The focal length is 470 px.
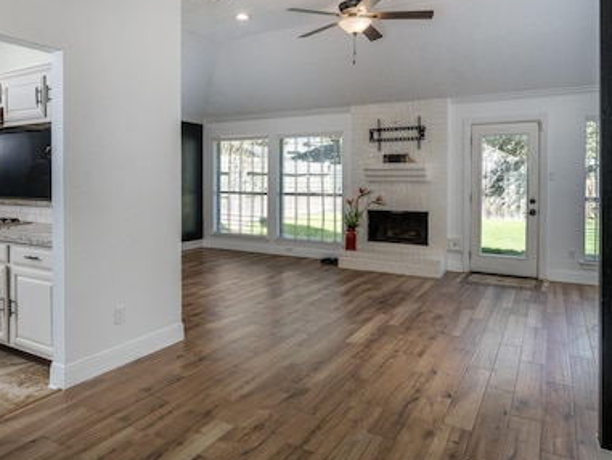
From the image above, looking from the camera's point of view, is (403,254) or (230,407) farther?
(403,254)

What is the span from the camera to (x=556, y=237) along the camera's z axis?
6.42m

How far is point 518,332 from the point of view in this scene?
14.2ft

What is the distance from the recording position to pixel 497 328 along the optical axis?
4401mm

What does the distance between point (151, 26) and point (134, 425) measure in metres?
2.61

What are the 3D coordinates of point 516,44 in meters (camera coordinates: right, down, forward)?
(2.46, -2.21, 5.57)

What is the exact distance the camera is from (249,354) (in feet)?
11.7

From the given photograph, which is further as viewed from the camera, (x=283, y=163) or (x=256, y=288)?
(x=283, y=163)

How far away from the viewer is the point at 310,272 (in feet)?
22.4

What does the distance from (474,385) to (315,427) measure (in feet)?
3.91

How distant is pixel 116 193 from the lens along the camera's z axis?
3.06 metres

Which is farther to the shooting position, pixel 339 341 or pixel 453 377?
pixel 339 341

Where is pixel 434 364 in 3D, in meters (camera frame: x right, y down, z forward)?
(0.90, 0.94, 3.52)

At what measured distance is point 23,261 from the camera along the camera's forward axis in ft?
10.2

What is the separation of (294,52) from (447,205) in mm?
3103

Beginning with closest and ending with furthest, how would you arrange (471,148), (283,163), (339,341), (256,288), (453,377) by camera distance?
(453,377)
(339,341)
(256,288)
(471,148)
(283,163)

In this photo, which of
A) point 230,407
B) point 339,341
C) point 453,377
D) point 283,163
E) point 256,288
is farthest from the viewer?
point 283,163

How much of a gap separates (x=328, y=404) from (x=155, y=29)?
278 centimetres

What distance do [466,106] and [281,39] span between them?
2.81m

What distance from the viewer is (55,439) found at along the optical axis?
2340 mm

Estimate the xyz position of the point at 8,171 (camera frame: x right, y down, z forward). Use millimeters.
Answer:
(-3080, -607, 4523)

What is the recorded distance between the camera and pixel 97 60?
2.83m

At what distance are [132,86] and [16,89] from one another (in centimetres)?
121
